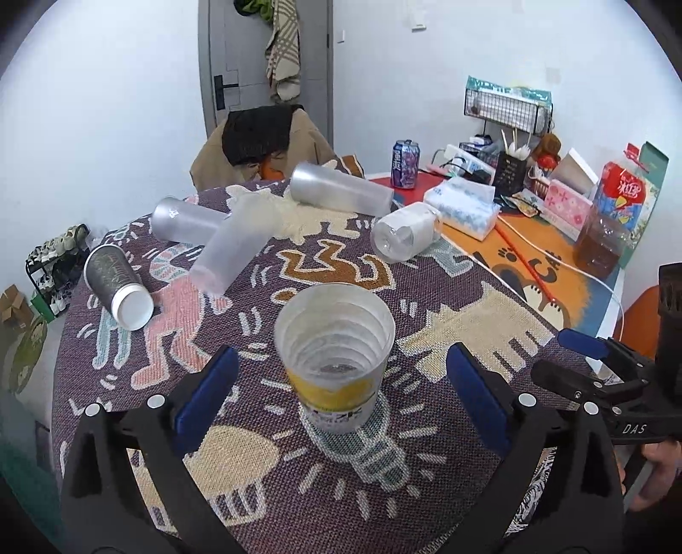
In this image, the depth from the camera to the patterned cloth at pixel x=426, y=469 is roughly 17 centimetres.
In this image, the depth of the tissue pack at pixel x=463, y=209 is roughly 44 centimetres.
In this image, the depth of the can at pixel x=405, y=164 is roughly 56 centimetres.
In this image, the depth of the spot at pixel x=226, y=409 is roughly 21 centimetres.
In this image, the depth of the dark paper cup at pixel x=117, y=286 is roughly 24 centimetres.
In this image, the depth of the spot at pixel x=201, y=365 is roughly 24 centimetres.
